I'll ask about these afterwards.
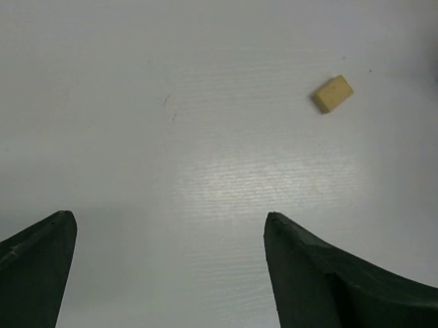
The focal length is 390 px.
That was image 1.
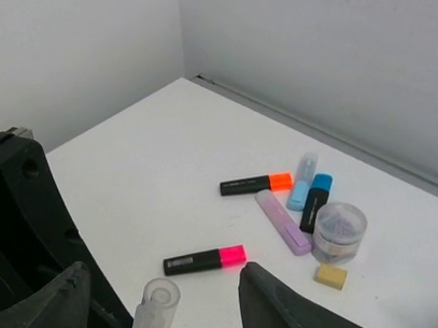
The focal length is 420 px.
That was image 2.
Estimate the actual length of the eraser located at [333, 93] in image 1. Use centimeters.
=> Approximately 3.6 centimetres.
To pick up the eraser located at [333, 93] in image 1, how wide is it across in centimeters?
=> Around 2.4 centimetres, I'd say.
